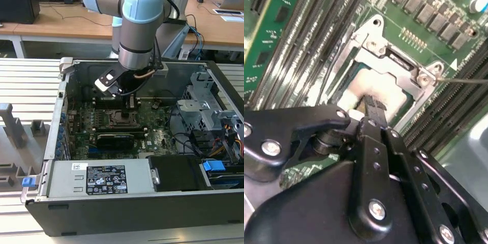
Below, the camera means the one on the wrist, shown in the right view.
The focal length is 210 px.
Depth of the spot at pixel (365, 218) from the viewer?
A) 58 millimeters
B) 31 millimeters
Answer:
A)
what depth is the silver cpu cover at pixel (394, 59) at
A) 82 millimeters
B) 147 millimeters
C) 265 millimeters
Answer:
B)
How far does the camera sit from the spot at pixel (413, 26)?
A) 15 millimeters
B) 142 millimeters
C) 67 millimeters
D) 31 millimeters
Answer:
B)
how far is the silver cpu cover at pixel (394, 59) from the spot at pixel (413, 26) in real life
A) 24 millimeters
B) 8 millimeters
C) 14 millimeters
Answer:
A)
